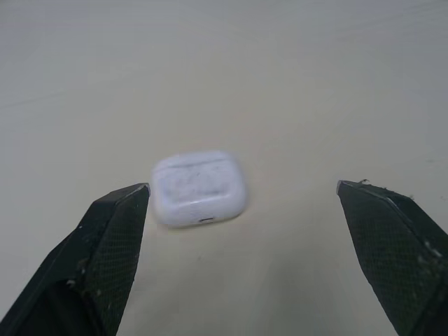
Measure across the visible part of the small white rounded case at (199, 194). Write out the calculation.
Physical span: about 4.2 cm
Endpoints: (192, 152), (204, 223)
Apparent span = sqrt((204 - 192)^2 + (223 - 152)^2) = 72 px
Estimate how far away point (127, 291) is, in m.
0.076
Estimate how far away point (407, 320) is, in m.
0.064
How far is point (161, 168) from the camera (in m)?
0.156
